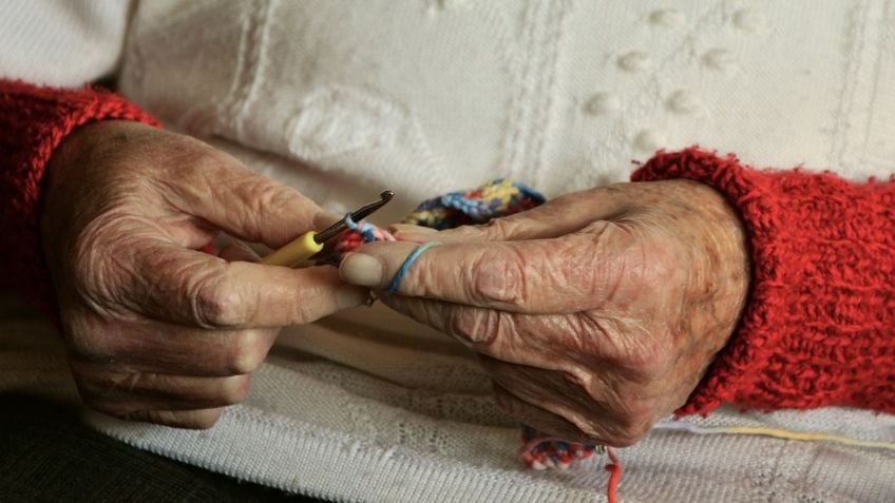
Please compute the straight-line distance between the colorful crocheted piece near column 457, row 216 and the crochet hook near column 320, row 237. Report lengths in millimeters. 78
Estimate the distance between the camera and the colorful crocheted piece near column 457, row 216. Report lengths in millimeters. 483
